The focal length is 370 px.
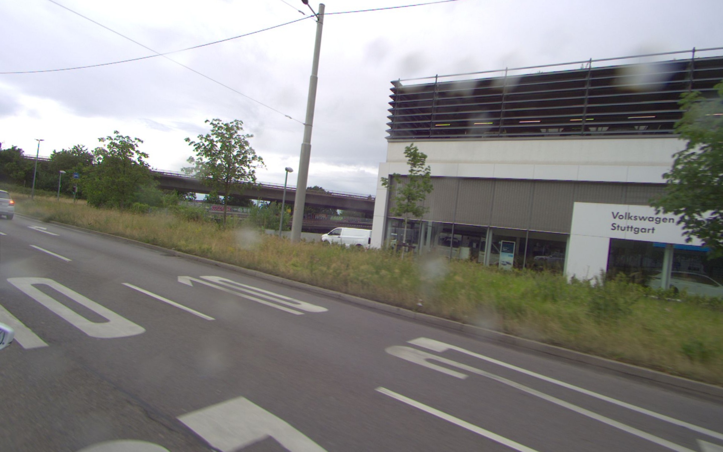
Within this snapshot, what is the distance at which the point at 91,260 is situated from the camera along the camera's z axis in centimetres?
988

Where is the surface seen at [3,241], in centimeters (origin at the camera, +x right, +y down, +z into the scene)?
(-1092, 14, 1128)

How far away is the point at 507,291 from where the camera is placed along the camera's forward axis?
8885mm

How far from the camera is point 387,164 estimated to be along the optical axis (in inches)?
1075

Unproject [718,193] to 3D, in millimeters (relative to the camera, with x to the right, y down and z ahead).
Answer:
(10254, -1188, 10715)

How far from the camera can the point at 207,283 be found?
862 cm

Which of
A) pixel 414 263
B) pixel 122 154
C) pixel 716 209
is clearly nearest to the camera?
pixel 716 209

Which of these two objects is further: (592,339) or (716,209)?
(716,209)

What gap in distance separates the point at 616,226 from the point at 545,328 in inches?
678

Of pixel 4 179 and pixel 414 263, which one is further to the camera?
pixel 4 179

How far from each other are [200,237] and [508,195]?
1825 centimetres

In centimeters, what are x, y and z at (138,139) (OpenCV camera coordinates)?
(-1516, -626, 2505)

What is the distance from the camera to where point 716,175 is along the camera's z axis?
10350mm

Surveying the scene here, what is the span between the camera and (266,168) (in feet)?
67.2

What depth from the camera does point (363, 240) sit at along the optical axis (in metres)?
29.1

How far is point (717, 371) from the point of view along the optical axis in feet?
18.4

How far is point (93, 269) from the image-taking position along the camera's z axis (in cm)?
861

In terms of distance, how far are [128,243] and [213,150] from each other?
19.2ft

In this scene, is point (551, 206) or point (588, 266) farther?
point (551, 206)

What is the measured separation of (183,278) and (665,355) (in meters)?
9.65

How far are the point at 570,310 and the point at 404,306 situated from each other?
3.47 metres

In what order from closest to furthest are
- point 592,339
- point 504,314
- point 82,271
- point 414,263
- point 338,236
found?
1. point 592,339
2. point 504,314
3. point 82,271
4. point 414,263
5. point 338,236

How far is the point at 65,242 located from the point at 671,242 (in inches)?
1070
